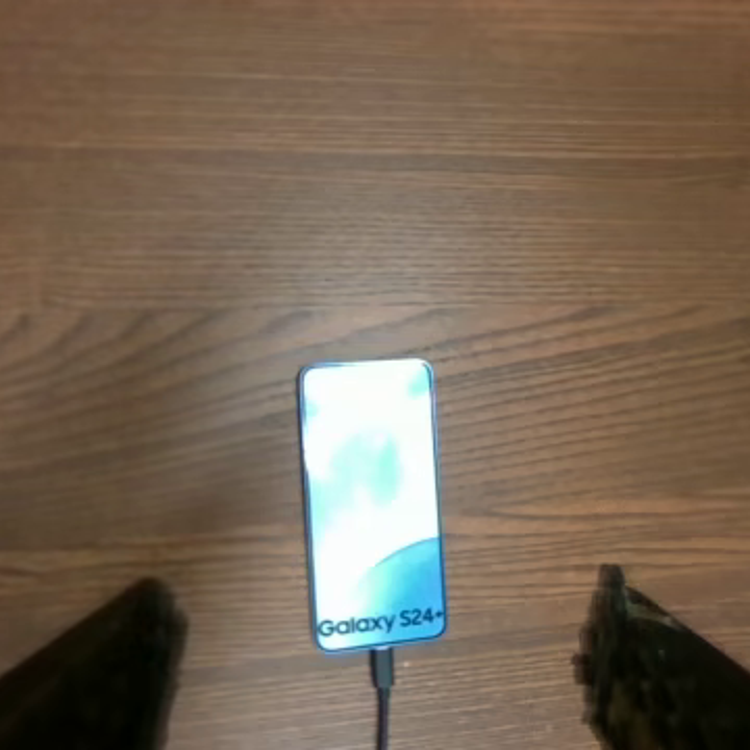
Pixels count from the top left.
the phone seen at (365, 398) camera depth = 378 millimeters
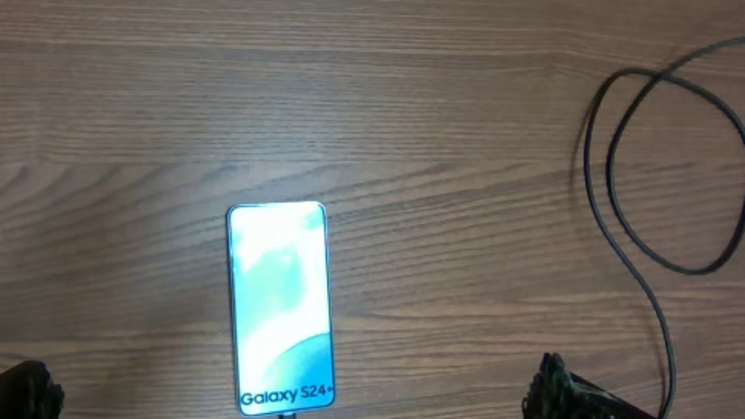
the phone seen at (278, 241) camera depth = 379 millimeters
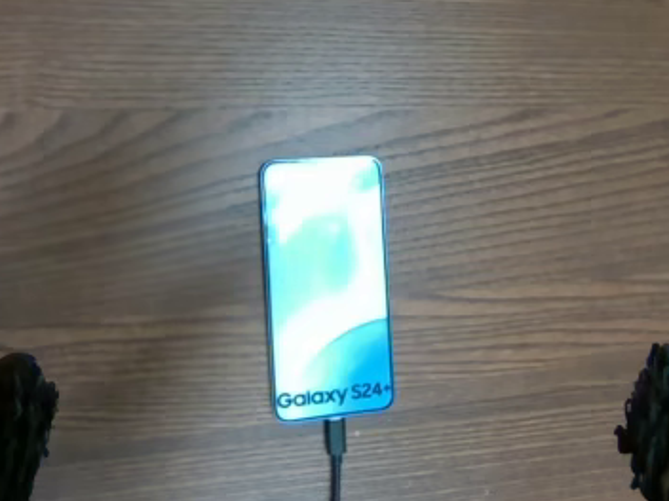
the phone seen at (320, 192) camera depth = 379 millimeters
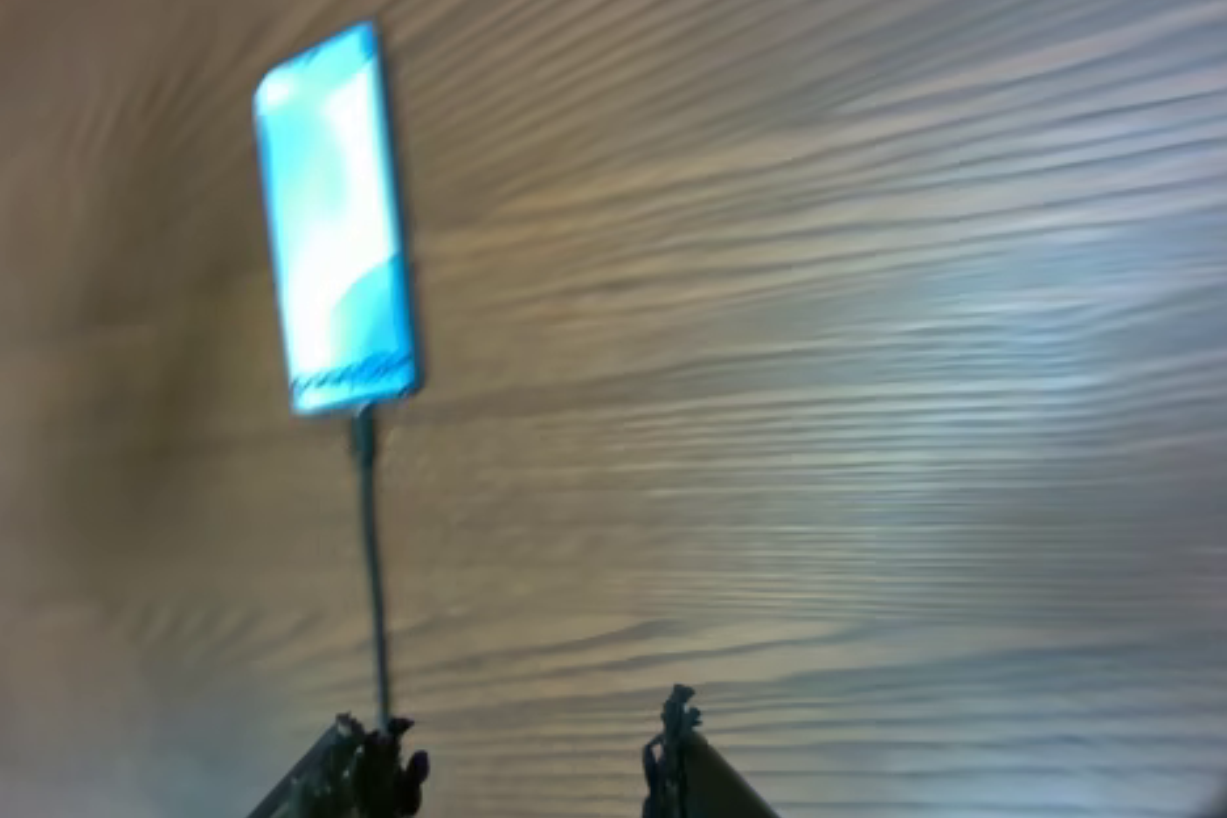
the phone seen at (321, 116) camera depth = 371 millimeters
